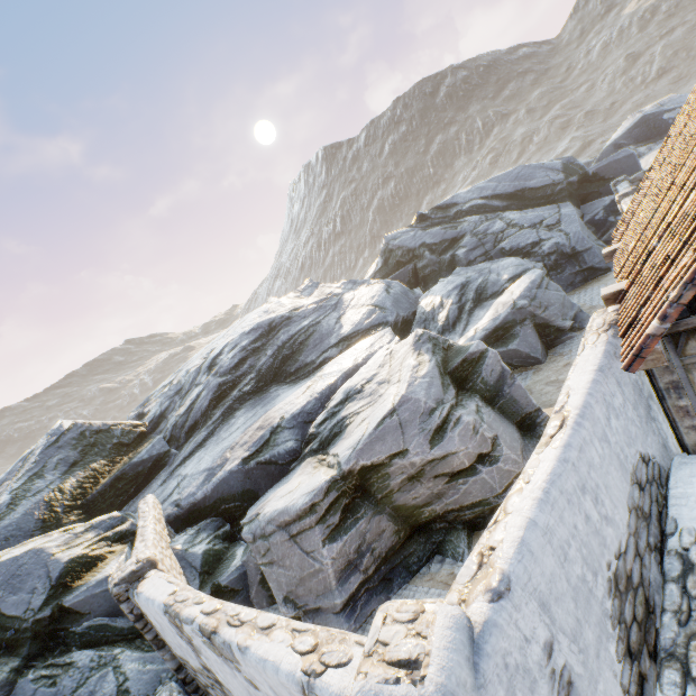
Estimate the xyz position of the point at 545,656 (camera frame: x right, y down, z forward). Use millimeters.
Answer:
(1437, 2245, 2596)

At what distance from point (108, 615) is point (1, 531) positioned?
6153 mm

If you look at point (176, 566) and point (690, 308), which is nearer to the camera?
point (690, 308)

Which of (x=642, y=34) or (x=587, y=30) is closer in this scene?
(x=642, y=34)

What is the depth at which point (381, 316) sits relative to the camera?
15.5 metres

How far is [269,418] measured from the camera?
470 inches

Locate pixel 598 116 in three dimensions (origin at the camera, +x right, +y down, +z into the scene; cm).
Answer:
(3608, -3331, 5138)

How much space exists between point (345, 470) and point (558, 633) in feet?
15.4

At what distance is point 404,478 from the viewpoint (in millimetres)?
6923

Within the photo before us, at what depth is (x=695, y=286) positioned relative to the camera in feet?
11.5

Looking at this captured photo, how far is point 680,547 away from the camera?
4.10 m

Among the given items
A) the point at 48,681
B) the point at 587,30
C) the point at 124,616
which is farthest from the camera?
the point at 587,30

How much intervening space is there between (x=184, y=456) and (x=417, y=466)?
34.0ft

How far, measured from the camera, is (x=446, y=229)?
2197 centimetres

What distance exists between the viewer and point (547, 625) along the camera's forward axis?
2.69m

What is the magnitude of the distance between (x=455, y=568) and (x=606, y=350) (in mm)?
4688

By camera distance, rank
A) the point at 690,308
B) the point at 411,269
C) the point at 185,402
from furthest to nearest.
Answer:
the point at 411,269 > the point at 185,402 > the point at 690,308

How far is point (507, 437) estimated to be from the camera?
290 inches

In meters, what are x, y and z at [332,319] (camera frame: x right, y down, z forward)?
(-0.73, -1.39, 17.54)

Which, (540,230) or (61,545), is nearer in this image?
(61,545)

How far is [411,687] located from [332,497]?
5.10 m

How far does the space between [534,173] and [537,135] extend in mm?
49362

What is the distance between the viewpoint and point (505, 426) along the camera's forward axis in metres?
7.78
